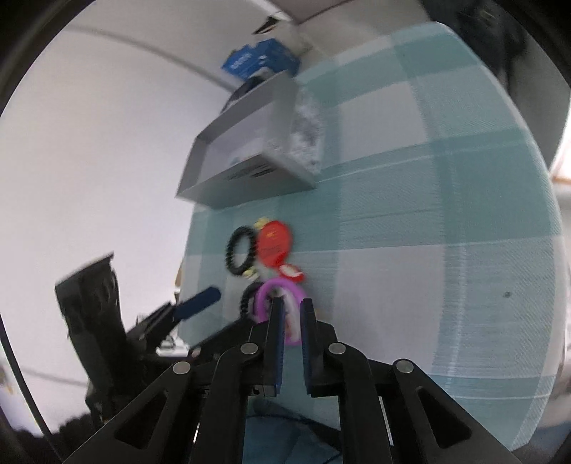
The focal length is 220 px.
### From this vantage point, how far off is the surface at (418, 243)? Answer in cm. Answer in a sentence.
Looking through the camera, the surface at (418, 243) is about 11.4 centimetres away.

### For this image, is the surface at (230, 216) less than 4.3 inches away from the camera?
no

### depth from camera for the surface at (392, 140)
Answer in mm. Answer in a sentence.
Along the camera's viewing axis, the surface at (392, 140) is 136 millimetres out.

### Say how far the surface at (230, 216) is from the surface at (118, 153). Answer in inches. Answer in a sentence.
The distance separating the surface at (230, 216) and the surface at (118, 153) is roughly 35.6 inches.

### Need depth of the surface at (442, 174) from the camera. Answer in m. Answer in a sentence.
The estimated depth of the surface at (442, 174) from the camera is 0.108 metres.

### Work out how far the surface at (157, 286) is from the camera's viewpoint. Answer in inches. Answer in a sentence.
The depth of the surface at (157, 286) is 34.8 inches.

